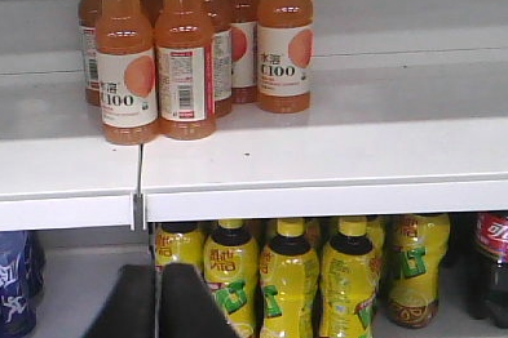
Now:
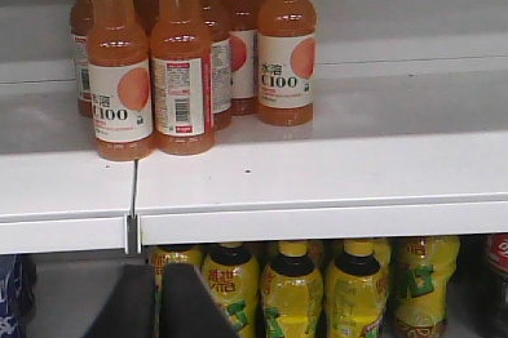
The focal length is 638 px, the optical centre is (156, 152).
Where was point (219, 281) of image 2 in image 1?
[219, 261]
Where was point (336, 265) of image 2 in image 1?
[332, 245]
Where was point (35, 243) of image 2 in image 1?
[45, 219]
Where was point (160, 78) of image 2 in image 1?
[165, 66]
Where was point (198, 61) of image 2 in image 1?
[200, 50]
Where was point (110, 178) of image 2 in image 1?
[117, 160]
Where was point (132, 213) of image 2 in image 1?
[138, 192]
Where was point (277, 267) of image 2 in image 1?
[275, 247]
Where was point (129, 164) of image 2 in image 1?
[135, 148]
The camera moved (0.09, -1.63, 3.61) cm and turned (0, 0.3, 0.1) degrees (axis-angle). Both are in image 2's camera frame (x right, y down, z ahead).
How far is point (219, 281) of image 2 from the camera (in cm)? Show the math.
Match in image 1: (219, 261)
Lens distortion: small
Without the rotation = (219, 261) rotated by (0, -0.3, -0.1) degrees = (216, 261)
Shift in y = 261 - 281 = -20 px
Pixels from centre = 261 - 152 = 109 px
Depth = (focal length * move down - pixels from centre * move ahead) / shift = (638 * (-1.63) - 109 * 3.61) / (-20) = (-1039.94 - 393.49) / (-20) = -1433.43 / (-20) = 71.7 cm
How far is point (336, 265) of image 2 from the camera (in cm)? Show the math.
Match in image 1: (332, 245)
Lens distortion: small
Without the rotation = (332, 245) rotated by (0, -0.3, -0.1) degrees = (329, 245)
Shift in y = 245 - 265 = -20 px
Pixels from centre = 245 - 152 = 93 px
Depth = (focal length * move down - pixels from centre * move ahead) / shift = (638 * (-1.63) - 93 * 3.61) / (-20) = (-1039.94 - 335.73) / (-20) = -1375.67 / (-20) = 68.8 cm
